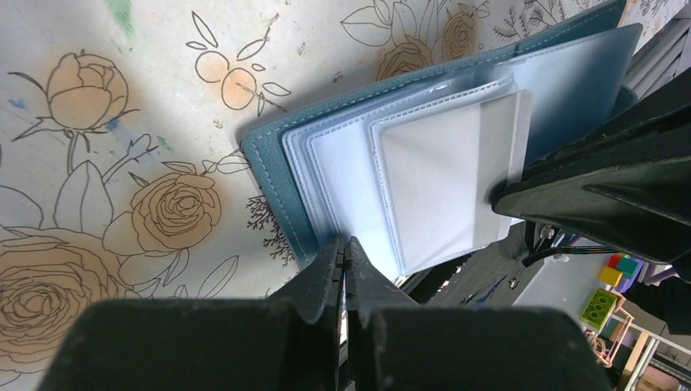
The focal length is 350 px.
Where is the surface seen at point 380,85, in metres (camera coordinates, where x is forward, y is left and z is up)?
(0.119, -0.011, 0.039)

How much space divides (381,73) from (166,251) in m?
0.10

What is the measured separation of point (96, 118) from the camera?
0.09m

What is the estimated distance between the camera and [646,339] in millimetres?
2550

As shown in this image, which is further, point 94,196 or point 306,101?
point 306,101

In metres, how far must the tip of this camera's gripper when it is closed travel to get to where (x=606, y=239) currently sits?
0.12

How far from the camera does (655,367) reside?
257.8cm

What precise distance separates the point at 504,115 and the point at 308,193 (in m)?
0.08

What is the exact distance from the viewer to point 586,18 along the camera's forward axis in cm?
12.8

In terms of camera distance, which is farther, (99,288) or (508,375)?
(99,288)

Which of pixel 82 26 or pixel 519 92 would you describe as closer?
pixel 82 26

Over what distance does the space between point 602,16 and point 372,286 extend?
135 mm

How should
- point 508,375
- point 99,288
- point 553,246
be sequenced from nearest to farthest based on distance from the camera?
point 508,375, point 99,288, point 553,246

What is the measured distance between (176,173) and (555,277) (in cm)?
44.6

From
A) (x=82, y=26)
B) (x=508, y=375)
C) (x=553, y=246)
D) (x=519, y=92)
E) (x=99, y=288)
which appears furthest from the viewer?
(x=553, y=246)

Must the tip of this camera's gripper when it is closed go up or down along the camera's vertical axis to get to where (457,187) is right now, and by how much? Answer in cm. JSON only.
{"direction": "up", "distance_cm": 2.3}

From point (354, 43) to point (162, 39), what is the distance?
6.6 cm

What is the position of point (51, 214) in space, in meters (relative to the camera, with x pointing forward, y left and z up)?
(0.088, 0.075, -0.004)

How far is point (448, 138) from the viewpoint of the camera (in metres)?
0.13

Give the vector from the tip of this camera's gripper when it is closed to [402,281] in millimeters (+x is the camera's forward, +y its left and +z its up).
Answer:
(56, -34, -29)

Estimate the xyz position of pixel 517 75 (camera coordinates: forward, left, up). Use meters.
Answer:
(0.123, -0.060, 0.044)

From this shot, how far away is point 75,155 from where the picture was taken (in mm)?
87

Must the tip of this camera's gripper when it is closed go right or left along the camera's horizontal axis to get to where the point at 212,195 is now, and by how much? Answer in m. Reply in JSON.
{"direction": "left", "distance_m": 0.042}

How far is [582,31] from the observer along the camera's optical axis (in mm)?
130

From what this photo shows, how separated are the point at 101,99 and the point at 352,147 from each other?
0.07 metres

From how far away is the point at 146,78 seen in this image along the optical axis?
92 mm

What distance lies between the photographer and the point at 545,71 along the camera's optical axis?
0.13 m
